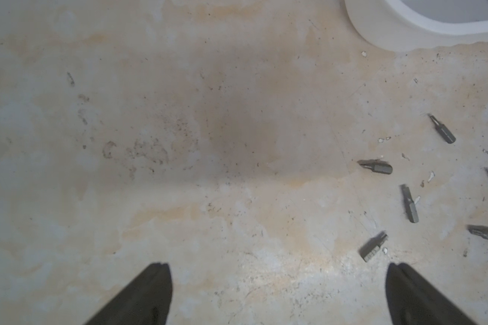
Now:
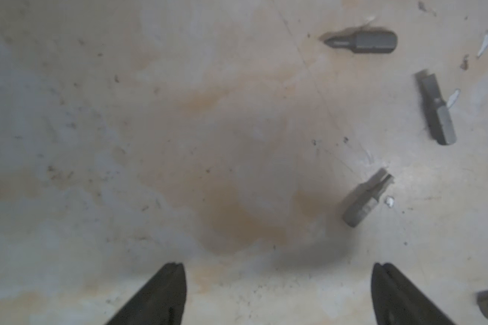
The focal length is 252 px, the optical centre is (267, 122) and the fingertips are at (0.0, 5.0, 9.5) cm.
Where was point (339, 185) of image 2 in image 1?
[360, 237]
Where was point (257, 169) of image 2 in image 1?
[318, 222]
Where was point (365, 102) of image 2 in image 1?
[376, 195]
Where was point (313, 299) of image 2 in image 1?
[338, 308]
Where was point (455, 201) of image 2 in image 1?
[419, 255]
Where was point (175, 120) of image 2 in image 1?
[281, 189]
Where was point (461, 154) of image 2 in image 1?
[421, 229]
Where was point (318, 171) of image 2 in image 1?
[349, 228]
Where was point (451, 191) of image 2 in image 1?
[417, 249]
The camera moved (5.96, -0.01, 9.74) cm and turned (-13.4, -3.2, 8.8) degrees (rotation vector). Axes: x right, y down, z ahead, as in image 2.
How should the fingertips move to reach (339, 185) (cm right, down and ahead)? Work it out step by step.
Same point in image 1: (360, 237)
Lens distortion: small
Without the rotation = (360, 237) rotated by (13.4, 3.2, -8.8) degrees = (381, 158)
Parallax in x = 381 − 339 = 42 px
Pixels from centre = 381 − 267 = 114 px
Depth = (focal length × move right − pixels from centre × move ahead) ÷ parallax = (252 × 5.96 − 114 × 9.74) ÷ 42 = (1501.92 − 1110.36) ÷ 42 = 391.56 ÷ 42 = 9.3 cm
Right of the camera = (x − centre x) × depth ÷ focal length = (339 − 267) × 9.3 ÷ 252 = 2.7 cm
Down from the camera = (y − centre y) × depth ÷ focal length = (185 − 122) × 9.3 ÷ 252 = 2.3 cm
Offset = (right, down, depth) − fingertips = (2.7, 2.3, 9.3) − (0.0, 5.0, 9.5) = (2.7, -2.7, -0.2) cm
Would the fingertips close on that exact spot? no
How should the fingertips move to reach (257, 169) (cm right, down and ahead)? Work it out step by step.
Same point in image 1: (318, 222)
Lens distortion: small
Without the rotation = (318, 222) rotated by (13.4, 3.2, -8.8) degrees = (339, 150)
Parallax in x = 339 − 257 = 82 px
Pixels from centre = 339 − 267 = 72 px
Depth = (focal length × move right − pixels from centre × move ahead) ÷ parallax = (252 × 5.96 − 72 × 9.74) ÷ 82 = (1501.92 − 701.28) ÷ 82 = 800.64 ÷ 82 = 9.8 cm
Right of the camera = (x − centre x) × depth ÷ focal length = (257 − 267) × 9.8 ÷ 252 = -0.4 cm
Down from the camera = (y − centre y) × depth ÷ focal length = (169 − 122) × 9.8 ÷ 252 = 1.8 cm
Offset = (right, down, depth) − fingertips = (-0.4, 1.8, 9.8) − (0.0, 5.0, 9.5) = (-0.4, -3.2, 0.3) cm
Would the fingertips close on that exact spot? no
